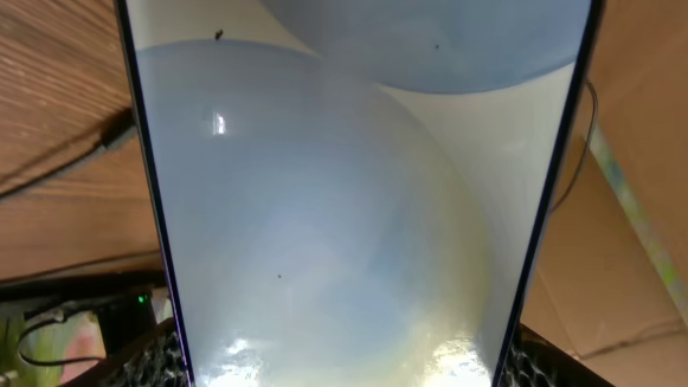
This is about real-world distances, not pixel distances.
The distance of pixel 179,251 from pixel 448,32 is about 6.4 centimeters.
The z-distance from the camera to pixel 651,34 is 38.1 centimeters.
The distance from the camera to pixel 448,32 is 6.2 centimeters.
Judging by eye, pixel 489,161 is 7.0 centimeters from the camera.
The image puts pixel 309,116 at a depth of 6.8 centimeters.
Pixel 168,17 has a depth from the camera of 6.3 centimeters.
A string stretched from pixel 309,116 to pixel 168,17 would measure 2.7 centimeters.
